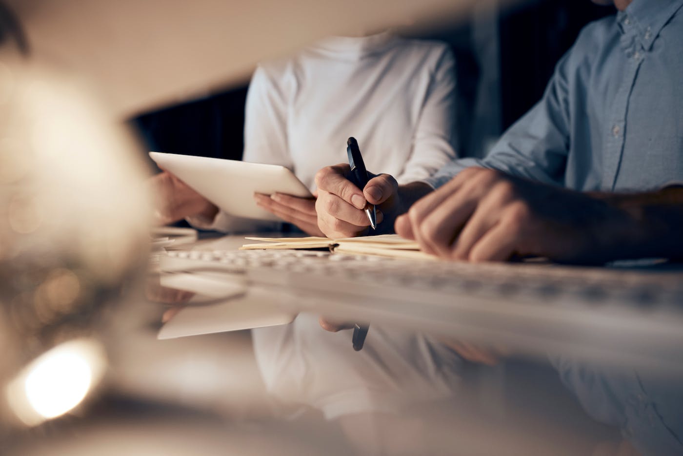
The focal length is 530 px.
Farther one, point (647,74) or point (501,243)?
Answer: point (647,74)
Point (675,1) from the white tablet at (233,182), distance in centimeters?
Answer: 77.1 cm
Which one is more distant from the lens: the white tablet at (233,182) or point (572,243)?
Answer: the white tablet at (233,182)
Give me the range from the camera to point (675,1). [centimeters]
Answer: 85.7 cm
Quick check: how far is point (647,74) from point (501,243) in centimeters?
Answer: 63.2 cm
